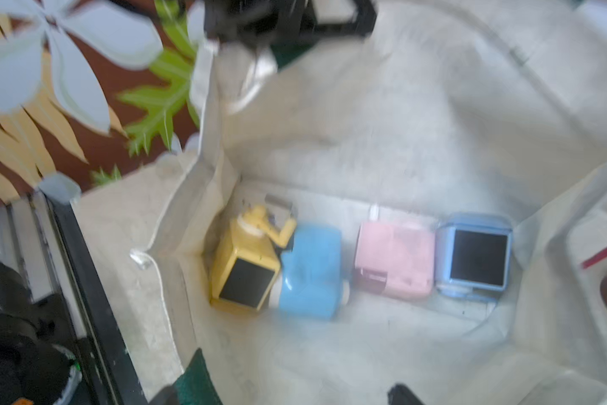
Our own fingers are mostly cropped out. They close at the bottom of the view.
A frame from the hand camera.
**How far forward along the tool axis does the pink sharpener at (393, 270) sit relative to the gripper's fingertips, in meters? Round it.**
0.18 meters

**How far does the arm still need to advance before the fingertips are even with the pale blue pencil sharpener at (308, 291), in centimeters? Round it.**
16 centimeters

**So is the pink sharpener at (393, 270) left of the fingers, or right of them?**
right

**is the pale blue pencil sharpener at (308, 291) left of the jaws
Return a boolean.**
false

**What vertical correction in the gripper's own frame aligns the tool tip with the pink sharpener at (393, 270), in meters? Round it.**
0.07 meters down

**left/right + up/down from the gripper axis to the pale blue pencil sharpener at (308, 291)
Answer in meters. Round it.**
0.02 meters to the right, 0.07 meters down

